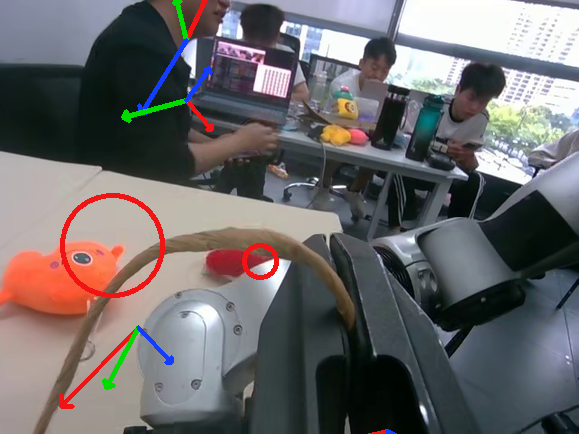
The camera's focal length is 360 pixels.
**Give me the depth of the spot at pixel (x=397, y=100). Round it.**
130 cm

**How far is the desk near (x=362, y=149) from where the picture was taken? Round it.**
131 cm

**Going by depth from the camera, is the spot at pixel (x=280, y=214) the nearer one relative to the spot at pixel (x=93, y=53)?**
yes

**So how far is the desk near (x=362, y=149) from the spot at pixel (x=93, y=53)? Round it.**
88 cm

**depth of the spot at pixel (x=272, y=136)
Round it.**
106 cm

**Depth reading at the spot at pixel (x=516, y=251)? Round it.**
24 cm

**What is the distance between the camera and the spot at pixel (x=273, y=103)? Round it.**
143 cm

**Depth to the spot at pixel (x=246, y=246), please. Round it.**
8 cm

